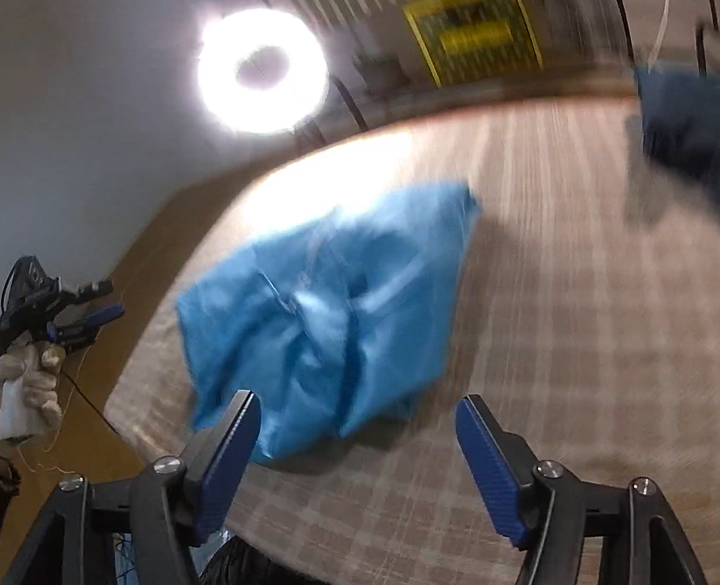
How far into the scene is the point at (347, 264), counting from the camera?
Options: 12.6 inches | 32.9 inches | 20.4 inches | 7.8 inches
12.6 inches
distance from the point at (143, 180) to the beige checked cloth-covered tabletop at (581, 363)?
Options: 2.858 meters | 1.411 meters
2.858 meters
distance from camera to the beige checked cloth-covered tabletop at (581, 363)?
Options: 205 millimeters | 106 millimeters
205 millimeters
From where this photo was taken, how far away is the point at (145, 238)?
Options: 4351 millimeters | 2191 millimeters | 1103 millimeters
2191 millimeters
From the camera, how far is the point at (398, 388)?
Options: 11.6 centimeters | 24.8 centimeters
24.8 centimeters
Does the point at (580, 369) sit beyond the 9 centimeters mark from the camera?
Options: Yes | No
Yes
